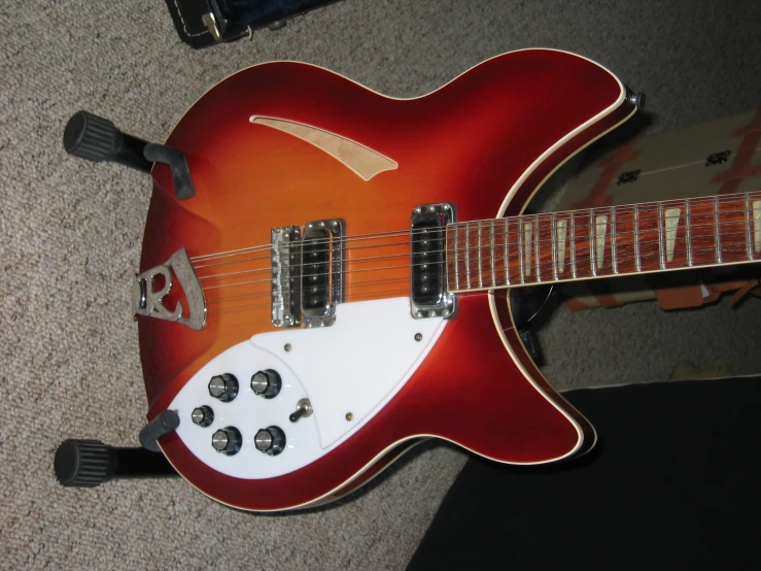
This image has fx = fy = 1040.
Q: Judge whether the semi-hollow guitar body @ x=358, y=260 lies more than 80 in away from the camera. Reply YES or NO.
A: NO
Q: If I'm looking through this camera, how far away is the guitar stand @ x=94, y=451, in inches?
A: 36.3 in
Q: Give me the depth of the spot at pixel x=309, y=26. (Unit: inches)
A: 46.7 in
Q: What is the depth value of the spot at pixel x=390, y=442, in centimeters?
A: 85.1 cm
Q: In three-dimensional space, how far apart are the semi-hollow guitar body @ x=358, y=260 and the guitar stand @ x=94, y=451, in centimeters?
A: 29.3 cm
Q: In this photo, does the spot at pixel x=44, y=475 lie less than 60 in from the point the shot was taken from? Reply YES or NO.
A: YES
